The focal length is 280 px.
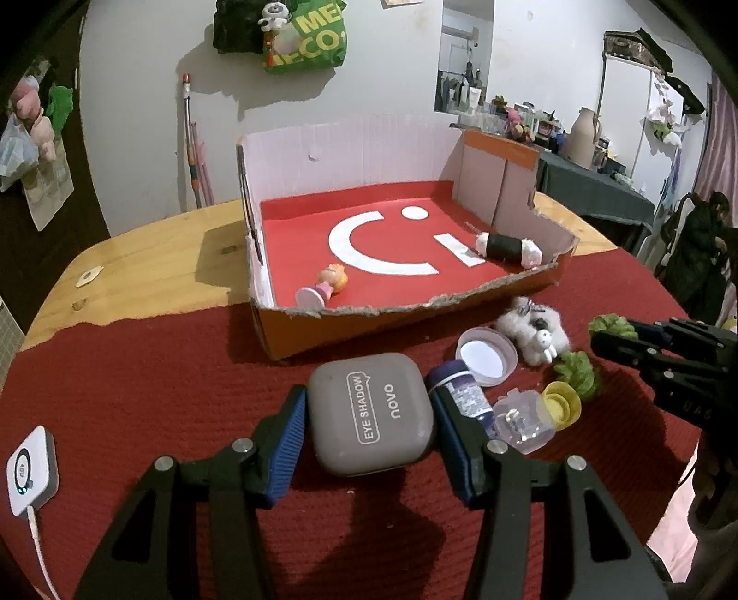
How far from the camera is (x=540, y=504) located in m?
0.108

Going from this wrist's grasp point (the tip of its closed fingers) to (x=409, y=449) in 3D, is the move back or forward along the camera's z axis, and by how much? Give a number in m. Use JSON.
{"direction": "back", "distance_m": 0.037}

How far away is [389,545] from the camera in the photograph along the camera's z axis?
0.099 meters

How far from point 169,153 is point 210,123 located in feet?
0.784

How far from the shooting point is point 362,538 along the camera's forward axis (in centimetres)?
10.2

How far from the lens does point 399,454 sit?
0.304 ft

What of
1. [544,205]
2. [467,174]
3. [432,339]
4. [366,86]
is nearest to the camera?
[432,339]

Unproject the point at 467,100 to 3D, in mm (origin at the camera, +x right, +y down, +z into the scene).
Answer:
(480, -1084, 1025)

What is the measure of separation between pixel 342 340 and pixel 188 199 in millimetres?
1375

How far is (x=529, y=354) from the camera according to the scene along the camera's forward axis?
0.558 feet

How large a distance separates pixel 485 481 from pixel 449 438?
23 millimetres

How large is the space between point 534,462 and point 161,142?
59.20 inches

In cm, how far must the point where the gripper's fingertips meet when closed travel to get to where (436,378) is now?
3.5

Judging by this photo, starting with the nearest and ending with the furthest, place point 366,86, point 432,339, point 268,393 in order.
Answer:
point 268,393, point 432,339, point 366,86

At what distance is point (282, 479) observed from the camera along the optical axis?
0.243 feet

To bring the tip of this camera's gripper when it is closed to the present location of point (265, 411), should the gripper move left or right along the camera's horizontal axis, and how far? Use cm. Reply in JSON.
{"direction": "left", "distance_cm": 5.8}

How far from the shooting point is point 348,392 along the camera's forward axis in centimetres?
10.7

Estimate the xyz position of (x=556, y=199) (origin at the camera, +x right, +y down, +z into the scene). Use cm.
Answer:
(66.0, -43.0, 77.7)

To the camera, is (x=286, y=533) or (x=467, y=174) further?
(x=467, y=174)

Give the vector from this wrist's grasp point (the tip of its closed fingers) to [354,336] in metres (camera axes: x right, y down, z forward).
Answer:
(-0.009, -0.025, 0.038)

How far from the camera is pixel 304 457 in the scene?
0.129 m

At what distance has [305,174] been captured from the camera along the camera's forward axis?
0.924ft

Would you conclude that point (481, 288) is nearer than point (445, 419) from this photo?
No

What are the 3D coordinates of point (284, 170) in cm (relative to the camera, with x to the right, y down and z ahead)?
(-9.4, -16.4, 26.8)

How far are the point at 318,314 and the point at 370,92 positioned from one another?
129.7 cm

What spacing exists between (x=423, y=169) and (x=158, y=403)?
374mm

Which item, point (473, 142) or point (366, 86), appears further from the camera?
point (366, 86)
